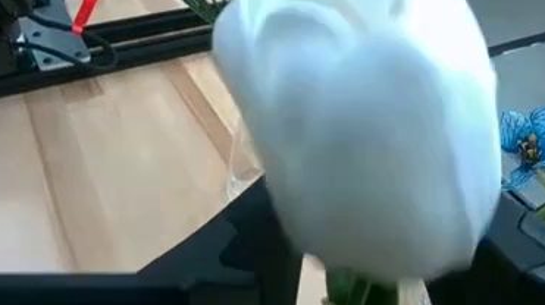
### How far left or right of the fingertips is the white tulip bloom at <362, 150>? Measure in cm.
0.5 to the left

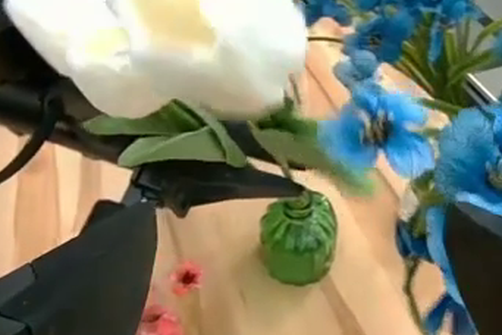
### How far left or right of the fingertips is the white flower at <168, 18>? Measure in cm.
4.3 to the left

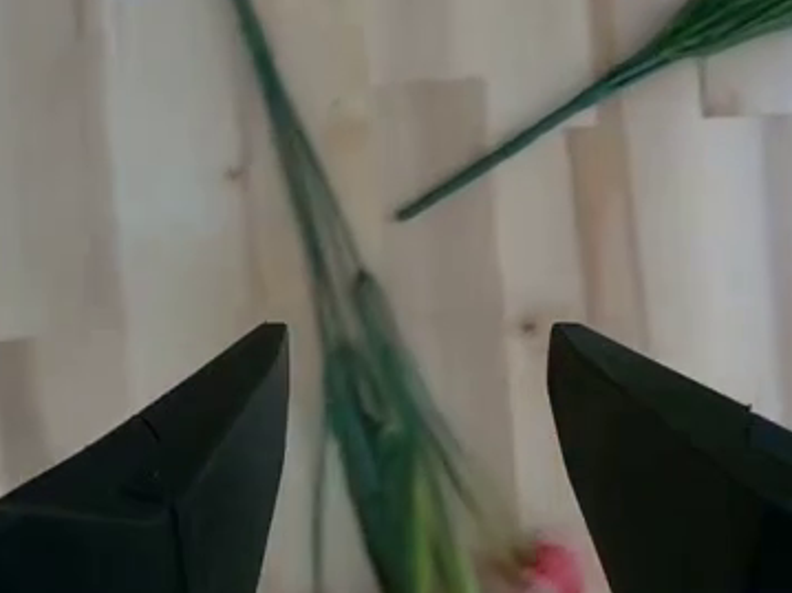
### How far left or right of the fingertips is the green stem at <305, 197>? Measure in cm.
3.3 to the left

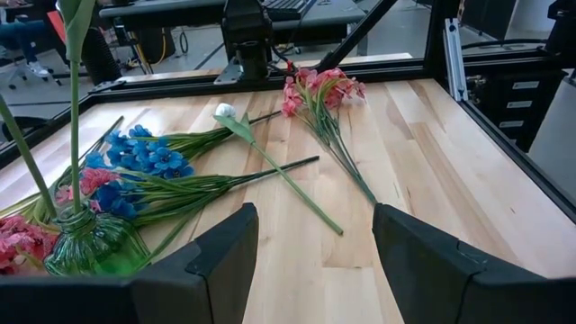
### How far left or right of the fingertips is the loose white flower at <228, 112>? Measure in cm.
11.3 to the left

